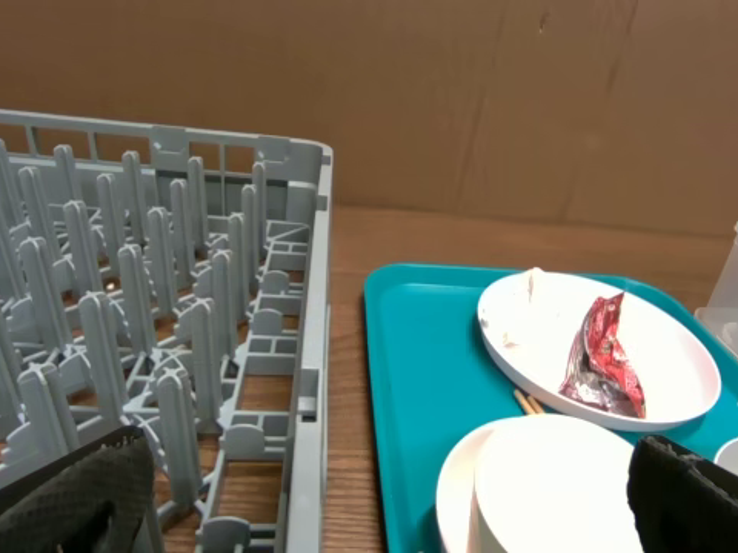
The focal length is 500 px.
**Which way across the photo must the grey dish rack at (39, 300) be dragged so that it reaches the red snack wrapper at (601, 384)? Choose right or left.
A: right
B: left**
A

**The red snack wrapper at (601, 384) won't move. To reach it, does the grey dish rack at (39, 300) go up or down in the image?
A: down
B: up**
A

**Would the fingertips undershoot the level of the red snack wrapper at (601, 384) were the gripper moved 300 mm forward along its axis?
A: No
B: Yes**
A

